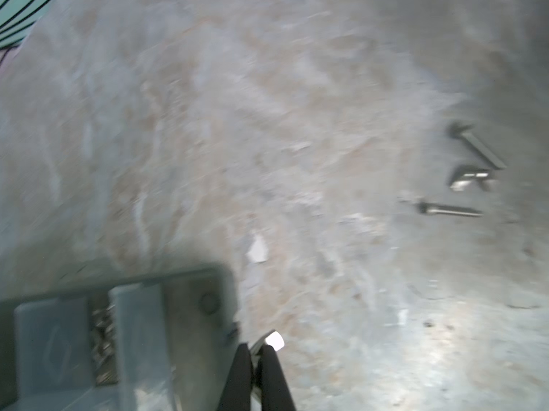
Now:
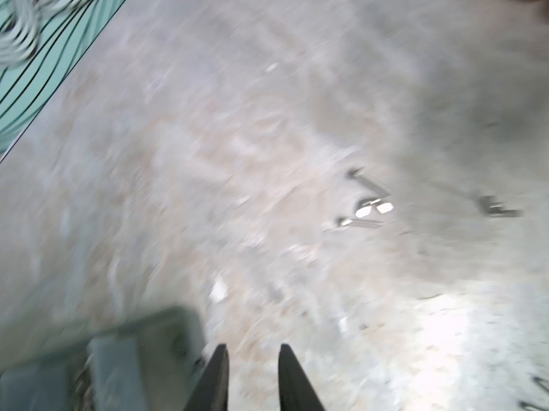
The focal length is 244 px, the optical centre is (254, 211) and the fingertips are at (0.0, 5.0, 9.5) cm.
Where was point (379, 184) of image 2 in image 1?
[490, 152]
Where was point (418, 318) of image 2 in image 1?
[502, 329]
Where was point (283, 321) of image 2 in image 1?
[330, 299]
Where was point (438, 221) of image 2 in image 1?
out of view
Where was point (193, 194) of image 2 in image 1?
[239, 129]
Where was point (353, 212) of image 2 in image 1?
[445, 184]
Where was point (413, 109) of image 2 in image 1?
out of view
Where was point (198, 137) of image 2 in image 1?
[253, 52]
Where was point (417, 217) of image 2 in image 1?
[533, 205]
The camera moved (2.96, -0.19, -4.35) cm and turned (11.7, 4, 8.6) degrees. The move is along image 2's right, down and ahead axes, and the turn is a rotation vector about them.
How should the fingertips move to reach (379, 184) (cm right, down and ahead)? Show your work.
In image 1: (490, 152)
Lens distortion: small
Without the rotation = (490, 152) rotated by (-11.7, -4, -8.6) degrees = (444, 175)
Shift in x = 444 - 379 = 65 px
Pixels from centre = 444 - 254 = 190 px
Depth = (focal length · move right - pixels from centre · move ahead) / shift = (244 · 2.96 - 190 · (-4.35)) / 65 = (722.24 - (-826.5)) / 65 = 1548.74 / 65 = 23.8 cm
Right of the camera = (x - centre x) · depth / focal length = (379 - 254) · 23.8 / 244 = 12.2 cm
Down from the camera = (y - centre y) · depth / focal length = (184 - 211) · 23.8 / 244 = -2.6 cm
Offset = (right, down, depth) - fingertips = (12.2, -2.6, 23.8) - (0.0, 5.0, 9.5) = (12.2, -7.6, 14.3) cm
Between the fingers? no
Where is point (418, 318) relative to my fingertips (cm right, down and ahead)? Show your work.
In image 1: (502, 329)
Lens distortion: small
Without the rotation = (502, 329) rotated by (-11.7, -4, -8.6) degrees = (512, 345)
Shift in x = 512 - 418 = 94 px
Pixels from centre = 512 - 254 = 258 px
Depth = (focal length · move right - pixels from centre · move ahead) / shift = (244 · 2.96 - 258 · (-4.35)) / 94 = (722.24 - (-1122.3)) / 94 = 1844.54 / 94 = 19.6 cm
Right of the camera ≈ 13.2 cm
Down from the camera ≈ 8.1 cm
Offset = (right, down, depth) - fingertips = (13.2, 8.1, 19.6) - (0.0, 5.0, 9.5) = (13.2, 3.1, 10.1) cm
Between the fingers? no
